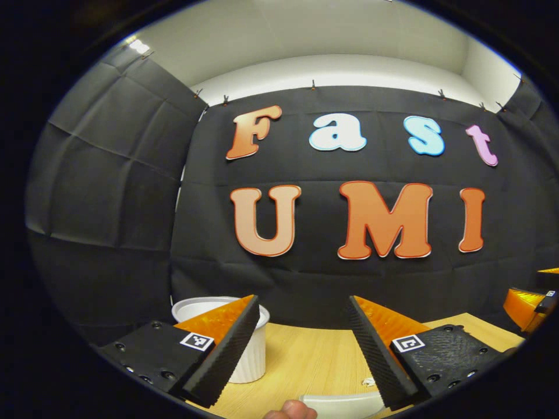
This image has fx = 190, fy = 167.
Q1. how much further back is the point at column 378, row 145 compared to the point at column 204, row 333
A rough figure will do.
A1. around 49 centimeters

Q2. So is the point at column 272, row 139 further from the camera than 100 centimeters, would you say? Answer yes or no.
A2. no

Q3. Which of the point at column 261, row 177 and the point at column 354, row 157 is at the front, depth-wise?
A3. the point at column 354, row 157

